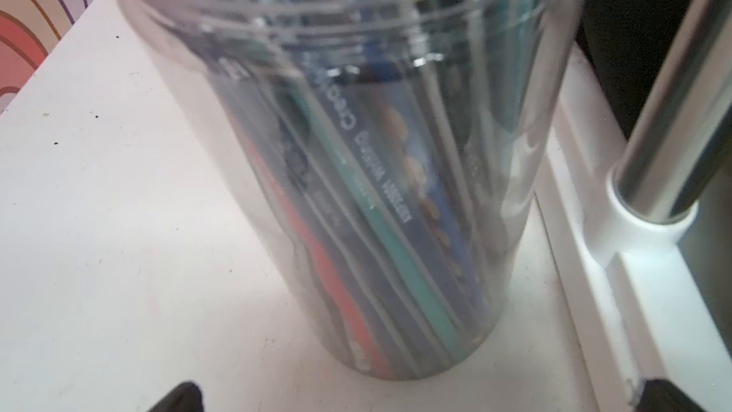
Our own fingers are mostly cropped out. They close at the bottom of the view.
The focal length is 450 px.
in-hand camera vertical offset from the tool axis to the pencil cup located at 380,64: up by 71mm
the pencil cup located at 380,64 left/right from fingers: left by 6mm
